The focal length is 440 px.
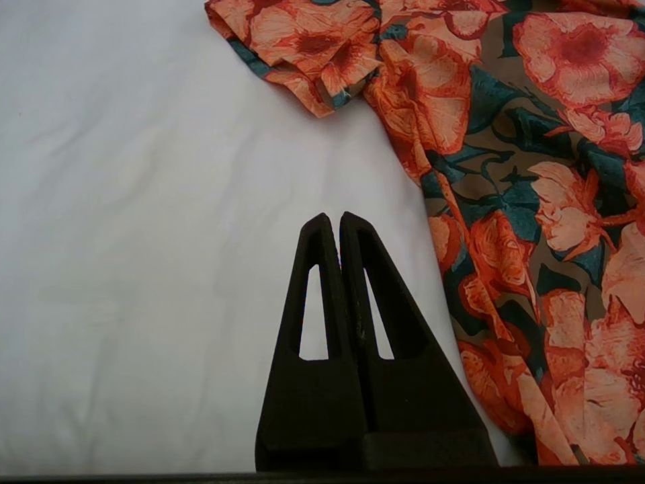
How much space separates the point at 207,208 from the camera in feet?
0.986

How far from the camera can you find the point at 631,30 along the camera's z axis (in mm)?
362

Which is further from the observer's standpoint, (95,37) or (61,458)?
(95,37)

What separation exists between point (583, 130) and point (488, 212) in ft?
0.380

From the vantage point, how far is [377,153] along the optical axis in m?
0.318

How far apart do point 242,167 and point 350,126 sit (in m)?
0.085

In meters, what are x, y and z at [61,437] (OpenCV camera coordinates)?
(-0.152, 0.114, 0.242)

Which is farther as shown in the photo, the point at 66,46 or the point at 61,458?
the point at 66,46

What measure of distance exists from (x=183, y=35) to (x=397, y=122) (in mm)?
199

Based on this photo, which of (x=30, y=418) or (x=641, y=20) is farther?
(x=641, y=20)

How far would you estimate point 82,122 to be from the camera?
0.324 meters

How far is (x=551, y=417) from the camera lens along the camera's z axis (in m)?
0.219

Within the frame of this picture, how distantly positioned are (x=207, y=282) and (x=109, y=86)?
0.617 ft

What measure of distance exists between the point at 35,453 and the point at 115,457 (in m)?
0.048

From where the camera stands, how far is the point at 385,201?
0.987 ft

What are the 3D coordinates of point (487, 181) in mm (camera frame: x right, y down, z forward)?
(107, -39, 291)

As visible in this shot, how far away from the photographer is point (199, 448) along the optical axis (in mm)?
241

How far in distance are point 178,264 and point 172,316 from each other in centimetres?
3.5

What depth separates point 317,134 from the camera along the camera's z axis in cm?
32.5

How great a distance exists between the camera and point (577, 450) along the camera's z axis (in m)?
0.225

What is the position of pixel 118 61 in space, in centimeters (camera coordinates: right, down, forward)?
(-16.8, -14.9, 35.0)
